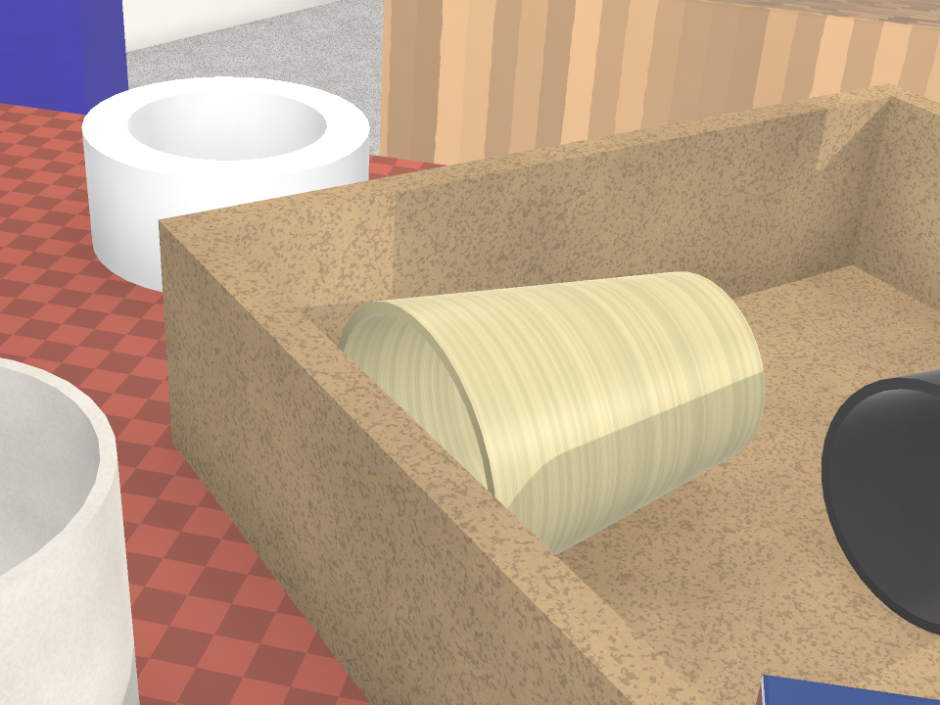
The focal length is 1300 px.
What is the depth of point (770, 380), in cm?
44.9
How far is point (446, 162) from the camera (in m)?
1.847
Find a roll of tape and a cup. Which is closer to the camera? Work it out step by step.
Roll of tape: at (213, 132), depth ≈ 54.4 cm
Cup: at (572, 389), depth ≈ 31.2 cm
Compare the depths: 31.2 < 54.4
Closer: cup
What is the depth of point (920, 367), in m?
0.464
